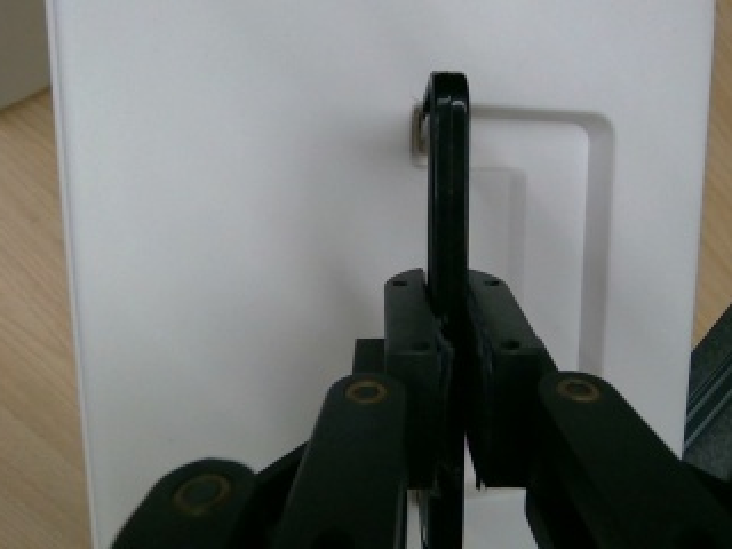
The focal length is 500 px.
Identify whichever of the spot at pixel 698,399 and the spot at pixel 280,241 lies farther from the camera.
the spot at pixel 698,399

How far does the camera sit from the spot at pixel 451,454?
8.9 centimeters

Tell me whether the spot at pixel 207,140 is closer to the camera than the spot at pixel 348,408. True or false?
false

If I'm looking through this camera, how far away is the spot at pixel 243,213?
17.1 centimeters

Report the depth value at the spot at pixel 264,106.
16.6 centimeters

